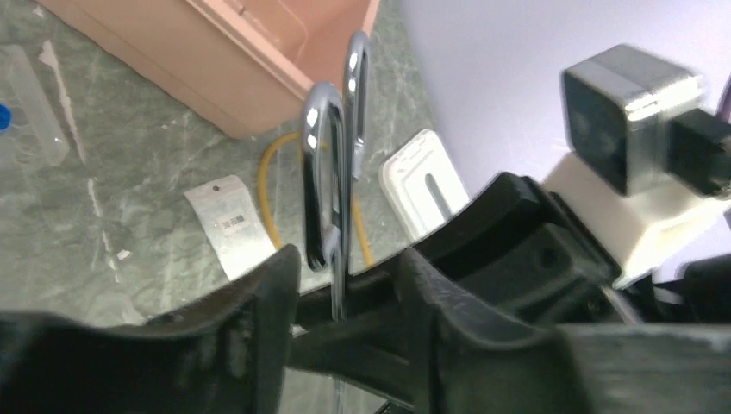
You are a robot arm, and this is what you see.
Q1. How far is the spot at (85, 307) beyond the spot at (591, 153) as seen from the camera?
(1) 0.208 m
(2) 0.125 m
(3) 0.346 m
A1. (2)

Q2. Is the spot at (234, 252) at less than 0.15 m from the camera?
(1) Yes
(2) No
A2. (2)

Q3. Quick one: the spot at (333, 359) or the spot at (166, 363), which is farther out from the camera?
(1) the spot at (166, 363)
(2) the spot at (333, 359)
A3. (2)

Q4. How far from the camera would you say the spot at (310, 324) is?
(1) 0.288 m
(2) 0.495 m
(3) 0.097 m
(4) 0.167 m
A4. (4)

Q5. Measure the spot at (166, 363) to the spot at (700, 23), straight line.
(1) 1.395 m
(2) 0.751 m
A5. (2)

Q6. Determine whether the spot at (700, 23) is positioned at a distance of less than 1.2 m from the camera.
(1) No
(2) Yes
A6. (2)

